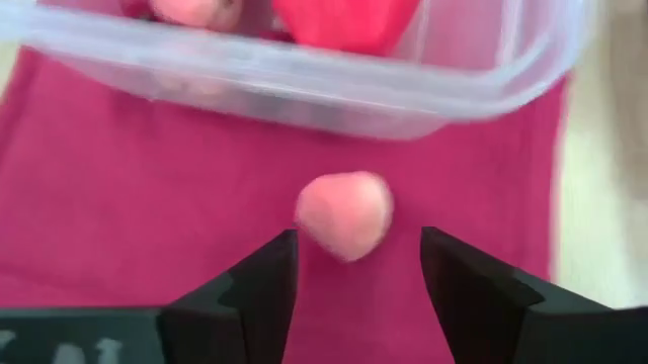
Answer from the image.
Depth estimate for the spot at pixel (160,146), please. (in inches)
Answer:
5.5 inches.
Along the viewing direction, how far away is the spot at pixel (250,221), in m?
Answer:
0.131 meters.
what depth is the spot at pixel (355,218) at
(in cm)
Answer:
11.6 centimeters.
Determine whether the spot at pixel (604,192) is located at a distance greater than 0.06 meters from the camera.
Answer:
Yep.
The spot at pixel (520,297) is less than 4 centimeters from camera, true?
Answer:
Nope.
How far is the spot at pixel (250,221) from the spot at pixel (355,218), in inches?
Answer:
1.7 inches.
